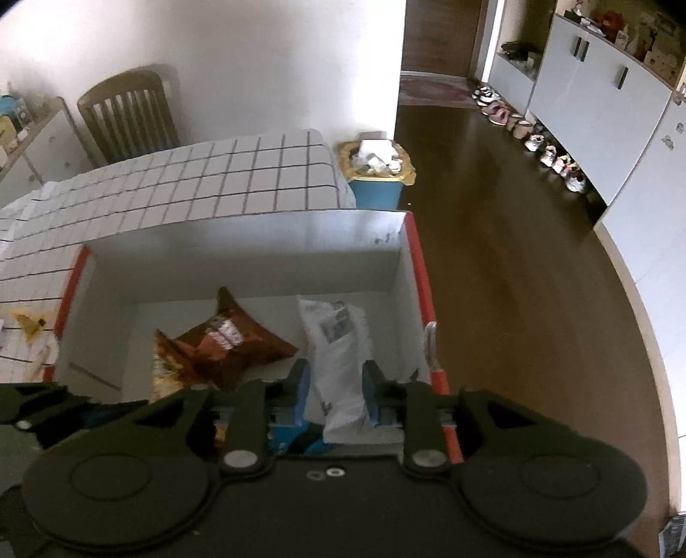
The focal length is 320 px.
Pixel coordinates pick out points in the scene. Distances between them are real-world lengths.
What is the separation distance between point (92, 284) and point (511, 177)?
6.205ft

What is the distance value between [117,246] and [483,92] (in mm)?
2622

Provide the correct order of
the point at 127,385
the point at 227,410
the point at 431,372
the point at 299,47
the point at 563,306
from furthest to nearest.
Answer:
the point at 563,306, the point at 299,47, the point at 127,385, the point at 431,372, the point at 227,410

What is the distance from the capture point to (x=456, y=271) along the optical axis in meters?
1.206

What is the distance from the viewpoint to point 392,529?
39 millimetres

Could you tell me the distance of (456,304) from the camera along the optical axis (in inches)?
44.45

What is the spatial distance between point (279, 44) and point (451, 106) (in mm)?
1650

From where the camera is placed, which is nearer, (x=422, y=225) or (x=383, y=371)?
(x=383, y=371)

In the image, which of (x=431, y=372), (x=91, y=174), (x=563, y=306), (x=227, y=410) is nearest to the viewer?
(x=227, y=410)

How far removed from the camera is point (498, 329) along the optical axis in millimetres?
1073

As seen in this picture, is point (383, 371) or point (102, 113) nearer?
point (383, 371)

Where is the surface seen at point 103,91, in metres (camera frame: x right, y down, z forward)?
(-0.832, -0.714, 0.731)

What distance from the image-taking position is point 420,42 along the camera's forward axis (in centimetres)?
191.9

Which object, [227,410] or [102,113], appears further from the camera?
[102,113]

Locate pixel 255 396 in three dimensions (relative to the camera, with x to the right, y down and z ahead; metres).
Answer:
(-0.023, 0.029, 0.085)

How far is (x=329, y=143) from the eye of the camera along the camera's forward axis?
3.774 ft

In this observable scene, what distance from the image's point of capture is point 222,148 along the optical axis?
0.436 m

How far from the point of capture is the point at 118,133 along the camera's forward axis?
2.999ft

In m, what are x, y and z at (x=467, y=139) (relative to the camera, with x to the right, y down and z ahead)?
(0.816, -0.957, 1.715)

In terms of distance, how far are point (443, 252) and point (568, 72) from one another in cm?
144.9

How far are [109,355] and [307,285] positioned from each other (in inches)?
7.99

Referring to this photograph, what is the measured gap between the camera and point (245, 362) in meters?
0.232

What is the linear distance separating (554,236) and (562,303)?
0.398 metres
